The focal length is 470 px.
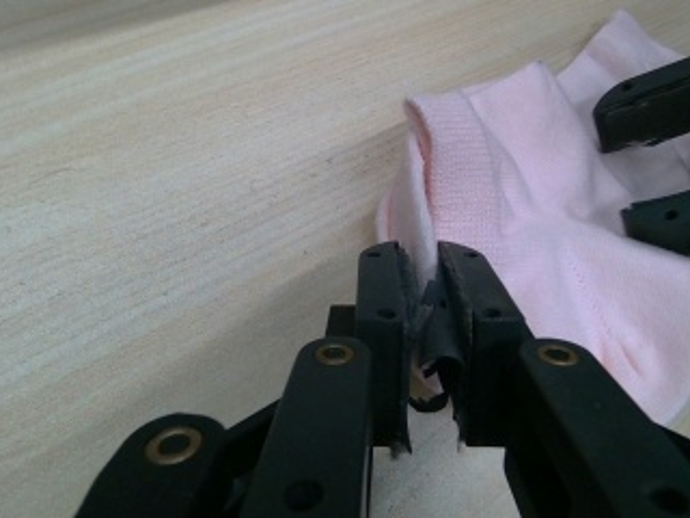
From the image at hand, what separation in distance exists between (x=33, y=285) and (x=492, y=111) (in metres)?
0.124

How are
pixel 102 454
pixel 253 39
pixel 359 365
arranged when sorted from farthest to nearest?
pixel 253 39, pixel 102 454, pixel 359 365

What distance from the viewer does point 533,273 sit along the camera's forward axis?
0.104m

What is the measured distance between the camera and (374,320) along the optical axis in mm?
73

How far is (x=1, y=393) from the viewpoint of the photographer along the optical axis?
0.098 metres

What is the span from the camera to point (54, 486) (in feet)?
0.309

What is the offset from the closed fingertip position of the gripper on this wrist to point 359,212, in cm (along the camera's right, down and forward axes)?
(-1.4, -2.0, 1.8)

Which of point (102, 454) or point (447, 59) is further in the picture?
point (447, 59)

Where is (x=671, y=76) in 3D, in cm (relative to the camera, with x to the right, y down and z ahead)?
(9.7, -5.4, 13.2)

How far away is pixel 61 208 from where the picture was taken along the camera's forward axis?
114 millimetres

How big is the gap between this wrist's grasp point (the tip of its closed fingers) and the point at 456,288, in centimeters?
3.0

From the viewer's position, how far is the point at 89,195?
0.381 feet

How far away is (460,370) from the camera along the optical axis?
7.4 centimetres

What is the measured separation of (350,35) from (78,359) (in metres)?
0.121

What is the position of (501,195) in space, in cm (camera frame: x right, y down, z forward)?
(3.7, -1.5, 10.9)

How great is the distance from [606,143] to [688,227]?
42 millimetres

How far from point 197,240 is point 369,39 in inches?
3.50

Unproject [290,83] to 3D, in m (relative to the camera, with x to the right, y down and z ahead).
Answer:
(-0.016, -0.052, 0.141)

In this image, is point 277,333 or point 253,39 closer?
point 277,333

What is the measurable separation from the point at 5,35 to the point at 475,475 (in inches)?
6.41

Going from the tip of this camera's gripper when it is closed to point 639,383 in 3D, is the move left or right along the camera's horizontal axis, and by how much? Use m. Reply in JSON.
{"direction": "right", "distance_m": 0.049}

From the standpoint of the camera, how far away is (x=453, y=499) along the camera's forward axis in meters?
0.108

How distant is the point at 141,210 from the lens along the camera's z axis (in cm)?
11.7

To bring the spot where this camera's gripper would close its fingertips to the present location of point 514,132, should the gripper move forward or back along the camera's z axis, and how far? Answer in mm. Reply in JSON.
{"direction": "forward", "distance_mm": 22}

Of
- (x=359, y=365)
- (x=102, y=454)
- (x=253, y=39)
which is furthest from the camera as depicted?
(x=253, y=39)

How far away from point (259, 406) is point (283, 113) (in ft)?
0.265

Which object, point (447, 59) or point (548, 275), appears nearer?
point (548, 275)
